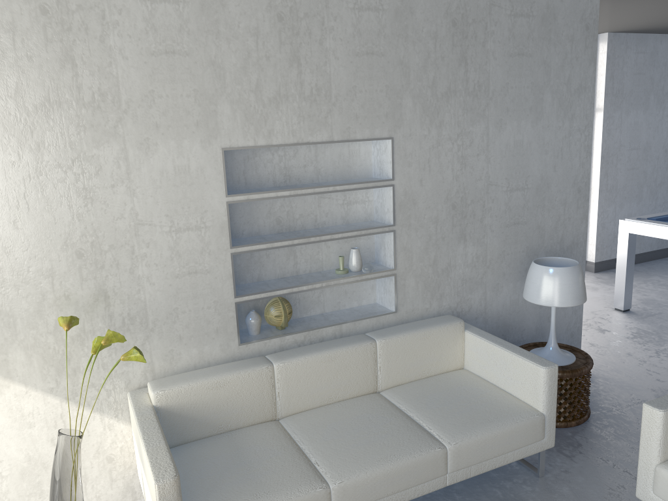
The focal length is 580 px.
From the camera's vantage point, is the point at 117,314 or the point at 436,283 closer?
the point at 117,314

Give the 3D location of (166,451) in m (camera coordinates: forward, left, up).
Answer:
(2.18, 0.63, -0.76)

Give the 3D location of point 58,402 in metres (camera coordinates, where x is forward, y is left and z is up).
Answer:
(2.59, 1.24, -0.68)

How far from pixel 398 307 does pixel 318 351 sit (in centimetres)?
64

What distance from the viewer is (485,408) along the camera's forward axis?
2802 millimetres

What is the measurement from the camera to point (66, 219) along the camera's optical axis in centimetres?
247

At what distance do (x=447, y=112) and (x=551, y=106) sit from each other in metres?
0.78

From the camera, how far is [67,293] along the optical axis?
2529mm

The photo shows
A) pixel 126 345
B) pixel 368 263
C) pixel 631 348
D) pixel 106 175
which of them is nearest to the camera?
pixel 106 175

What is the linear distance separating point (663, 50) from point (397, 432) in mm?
5671

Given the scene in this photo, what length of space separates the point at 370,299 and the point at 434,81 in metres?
1.30

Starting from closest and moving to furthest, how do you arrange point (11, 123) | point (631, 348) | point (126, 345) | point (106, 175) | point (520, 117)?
point (11, 123), point (106, 175), point (126, 345), point (520, 117), point (631, 348)

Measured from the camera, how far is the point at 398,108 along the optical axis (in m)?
3.07

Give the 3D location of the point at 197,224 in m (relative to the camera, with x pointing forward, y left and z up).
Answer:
(2.72, 0.64, 0.12)

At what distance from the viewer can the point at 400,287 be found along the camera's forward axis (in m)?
3.29

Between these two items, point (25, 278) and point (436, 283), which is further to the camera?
point (436, 283)

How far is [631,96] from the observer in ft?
20.1

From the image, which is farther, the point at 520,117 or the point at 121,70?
the point at 520,117

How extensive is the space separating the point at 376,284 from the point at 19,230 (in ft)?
6.26

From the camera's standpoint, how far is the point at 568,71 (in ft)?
11.6

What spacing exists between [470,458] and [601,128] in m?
4.63

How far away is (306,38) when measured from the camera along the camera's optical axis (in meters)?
2.79

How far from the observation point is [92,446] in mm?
2697
